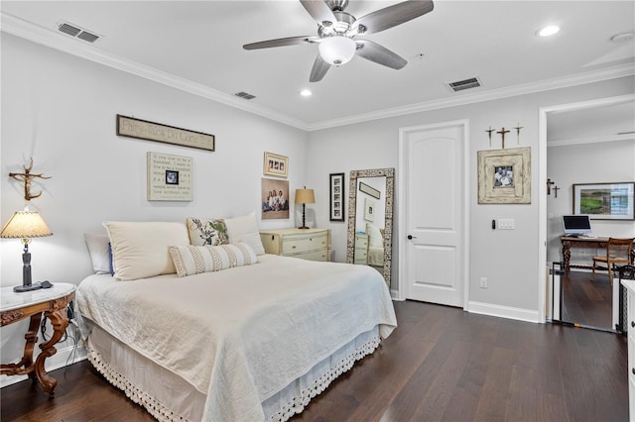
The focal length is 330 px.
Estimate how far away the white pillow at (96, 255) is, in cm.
269.3
